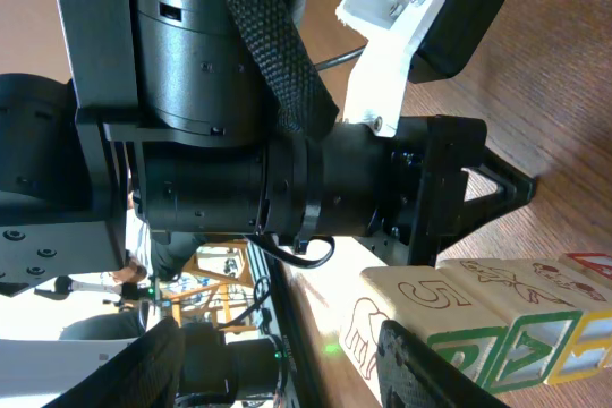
from the fingertips, is the pale wooden block at pixel (540, 316) under 4.2cm away
Reply YES or NO. NO
